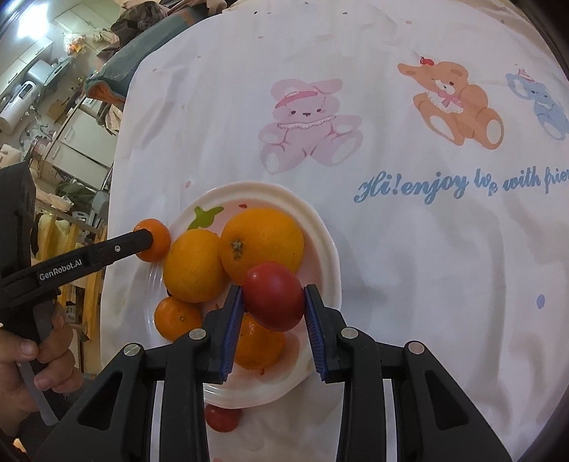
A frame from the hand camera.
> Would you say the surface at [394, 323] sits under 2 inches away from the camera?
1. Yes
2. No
2
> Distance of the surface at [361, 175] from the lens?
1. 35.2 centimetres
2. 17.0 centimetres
2
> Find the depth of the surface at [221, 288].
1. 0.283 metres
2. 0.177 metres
2
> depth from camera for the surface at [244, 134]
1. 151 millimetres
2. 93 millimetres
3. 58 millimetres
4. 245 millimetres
4
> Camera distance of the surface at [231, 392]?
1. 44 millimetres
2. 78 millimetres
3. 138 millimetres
3
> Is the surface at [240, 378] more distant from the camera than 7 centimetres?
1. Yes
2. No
1
